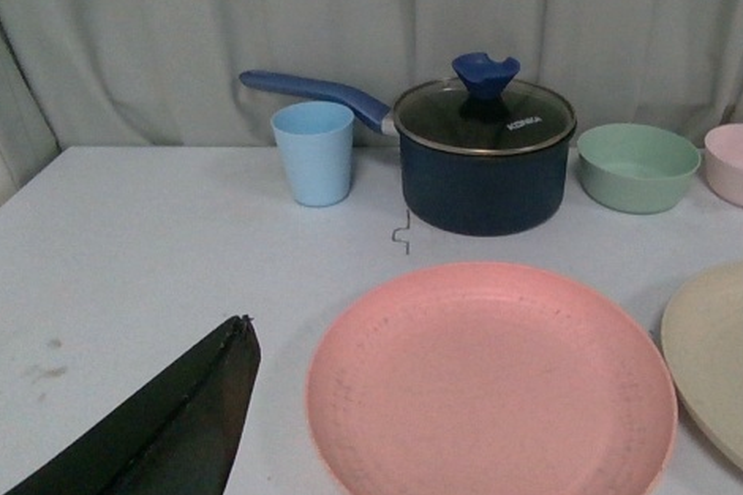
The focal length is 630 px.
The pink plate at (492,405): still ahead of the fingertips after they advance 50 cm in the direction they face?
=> No.
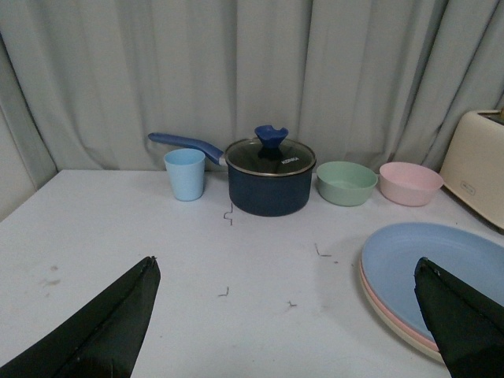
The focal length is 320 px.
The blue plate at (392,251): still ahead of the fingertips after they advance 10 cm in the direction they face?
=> Yes.
